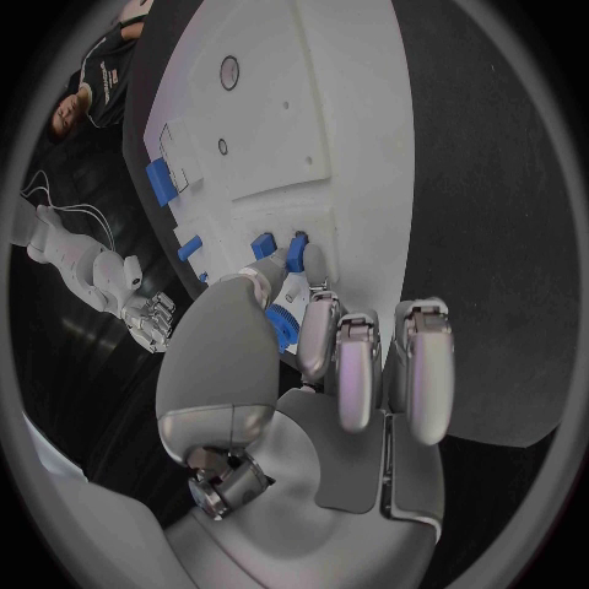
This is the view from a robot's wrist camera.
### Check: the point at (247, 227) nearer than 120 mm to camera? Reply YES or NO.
NO

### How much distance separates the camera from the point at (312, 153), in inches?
3.5 in

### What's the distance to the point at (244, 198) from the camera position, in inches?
5.8 in

